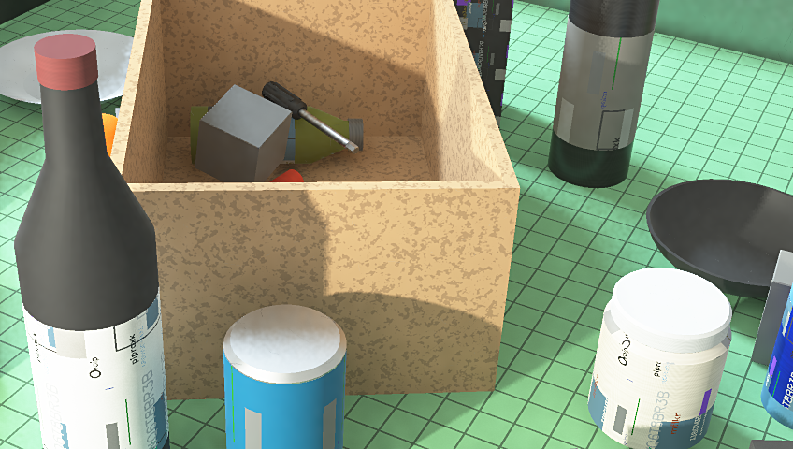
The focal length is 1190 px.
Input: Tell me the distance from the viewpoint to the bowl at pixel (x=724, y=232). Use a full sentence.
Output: Looking through the camera, the bowl at pixel (x=724, y=232) is about 103.7 cm away.
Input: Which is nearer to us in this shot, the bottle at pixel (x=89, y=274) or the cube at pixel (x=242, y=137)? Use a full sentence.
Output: Checking the bottle at pixel (x=89, y=274) against the cube at pixel (x=242, y=137), the one with less depth is the bottle.
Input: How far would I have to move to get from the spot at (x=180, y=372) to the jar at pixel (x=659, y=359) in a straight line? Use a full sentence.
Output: Taking depth into account, the spot at (x=180, y=372) and the jar at pixel (x=659, y=359) are 32.1 cm apart.
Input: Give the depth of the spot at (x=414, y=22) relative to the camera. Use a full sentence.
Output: The spot at (x=414, y=22) lies at roughly 109.2 cm from the camera.
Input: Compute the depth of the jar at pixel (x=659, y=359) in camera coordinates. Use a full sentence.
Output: Seen from the camera, the jar at pixel (x=659, y=359) lies at a depth of 75.9 cm.
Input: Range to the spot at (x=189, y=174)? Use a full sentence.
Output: By my estimate, the spot at (x=189, y=174) is 107.5 cm from the camera.
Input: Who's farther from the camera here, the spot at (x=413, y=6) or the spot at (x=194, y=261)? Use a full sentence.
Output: Depth comparison of the spot at (x=413, y=6) and the spot at (x=194, y=261): the farther is the spot at (x=413, y=6).
